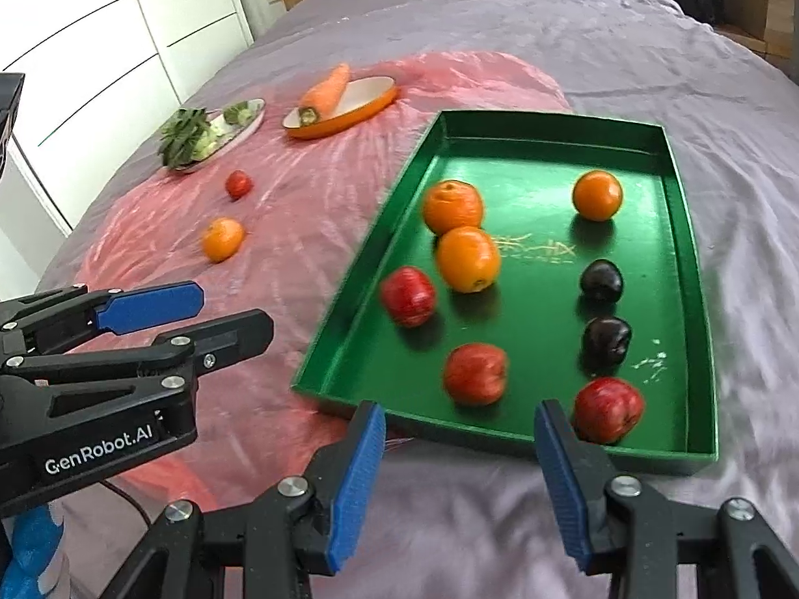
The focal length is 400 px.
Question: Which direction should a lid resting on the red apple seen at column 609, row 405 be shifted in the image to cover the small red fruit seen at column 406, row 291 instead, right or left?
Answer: left

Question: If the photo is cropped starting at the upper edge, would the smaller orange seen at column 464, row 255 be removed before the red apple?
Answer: yes

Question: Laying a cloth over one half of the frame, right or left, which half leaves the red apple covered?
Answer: right

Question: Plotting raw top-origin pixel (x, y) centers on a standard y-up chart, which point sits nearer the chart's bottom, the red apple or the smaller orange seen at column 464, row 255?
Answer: the smaller orange

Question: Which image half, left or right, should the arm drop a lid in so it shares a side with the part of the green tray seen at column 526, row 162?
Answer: right

